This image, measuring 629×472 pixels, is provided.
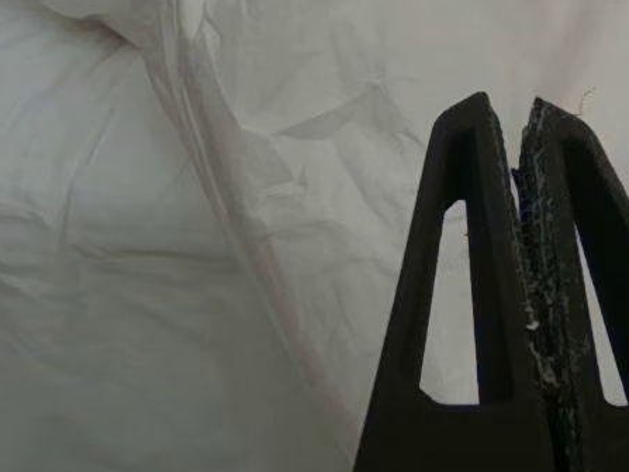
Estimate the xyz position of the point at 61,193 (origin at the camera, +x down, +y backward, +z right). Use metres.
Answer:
(-0.021, -0.452, -0.119)

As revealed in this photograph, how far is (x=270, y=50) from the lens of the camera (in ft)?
0.934

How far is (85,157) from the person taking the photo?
45.7 cm

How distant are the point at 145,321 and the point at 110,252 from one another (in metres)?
0.041

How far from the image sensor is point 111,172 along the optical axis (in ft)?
1.473

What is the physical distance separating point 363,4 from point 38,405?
0.323 m

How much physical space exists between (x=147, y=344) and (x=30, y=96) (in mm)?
141

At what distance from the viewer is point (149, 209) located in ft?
1.447

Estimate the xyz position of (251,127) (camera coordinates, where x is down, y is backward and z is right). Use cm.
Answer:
(-3.4, -28.8, -2.0)

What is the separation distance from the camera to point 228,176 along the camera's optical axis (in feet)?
0.982

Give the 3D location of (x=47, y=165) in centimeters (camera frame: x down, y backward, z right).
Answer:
(-3.5, -45.9, -12.7)

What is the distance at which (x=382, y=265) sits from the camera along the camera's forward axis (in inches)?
10.78

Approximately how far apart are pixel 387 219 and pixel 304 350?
0.051 metres

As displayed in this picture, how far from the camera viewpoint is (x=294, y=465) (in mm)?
508

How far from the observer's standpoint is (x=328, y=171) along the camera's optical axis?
28.5 cm

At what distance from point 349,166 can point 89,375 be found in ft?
0.859

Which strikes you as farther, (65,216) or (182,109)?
(65,216)

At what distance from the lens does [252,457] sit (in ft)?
1.681

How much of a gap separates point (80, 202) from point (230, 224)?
0.154m
